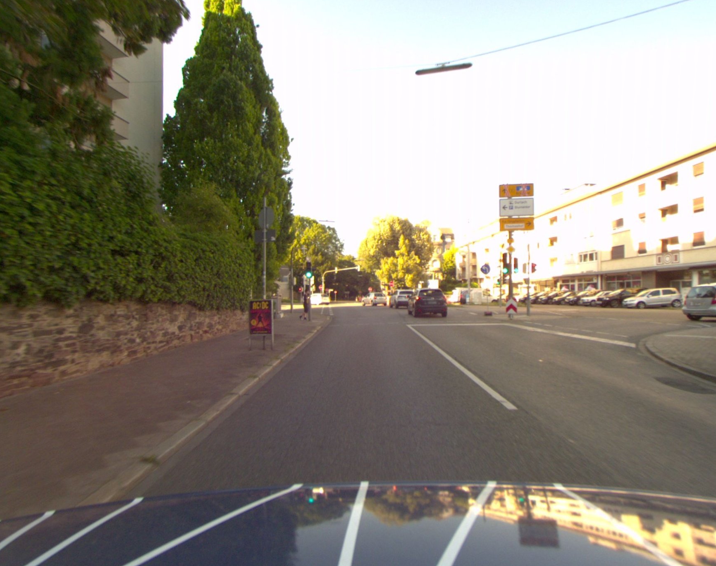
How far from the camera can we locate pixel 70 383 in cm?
618

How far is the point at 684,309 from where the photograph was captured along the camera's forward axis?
15.1 meters

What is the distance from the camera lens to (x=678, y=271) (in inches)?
1298

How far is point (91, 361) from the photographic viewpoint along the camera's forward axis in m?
6.63

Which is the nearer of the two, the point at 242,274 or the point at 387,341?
the point at 387,341

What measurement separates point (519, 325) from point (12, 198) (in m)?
16.4

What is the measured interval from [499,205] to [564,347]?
10916 millimetres

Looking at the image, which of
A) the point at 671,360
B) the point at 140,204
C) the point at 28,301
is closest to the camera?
the point at 28,301

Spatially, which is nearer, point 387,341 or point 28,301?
point 28,301

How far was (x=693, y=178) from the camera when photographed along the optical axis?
30.5m

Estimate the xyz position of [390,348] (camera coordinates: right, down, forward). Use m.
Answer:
(0.93, 1.88, 10.61)

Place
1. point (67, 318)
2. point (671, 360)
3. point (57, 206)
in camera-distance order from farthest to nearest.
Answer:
point (671, 360) > point (67, 318) > point (57, 206)

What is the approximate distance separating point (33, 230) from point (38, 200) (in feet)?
1.52

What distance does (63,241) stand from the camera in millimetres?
5697

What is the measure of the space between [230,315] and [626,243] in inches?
1574

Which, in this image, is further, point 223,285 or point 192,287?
point 223,285

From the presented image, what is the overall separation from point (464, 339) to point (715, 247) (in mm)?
29482

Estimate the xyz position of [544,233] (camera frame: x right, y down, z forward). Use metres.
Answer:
(26.18, -6.80, 52.37)

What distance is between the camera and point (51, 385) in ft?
19.2

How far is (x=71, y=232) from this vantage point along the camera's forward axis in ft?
19.2

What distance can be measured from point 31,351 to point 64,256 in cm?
144

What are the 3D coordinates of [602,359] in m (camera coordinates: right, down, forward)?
(5.81, 1.82, 8.71)

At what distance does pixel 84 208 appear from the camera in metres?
6.21
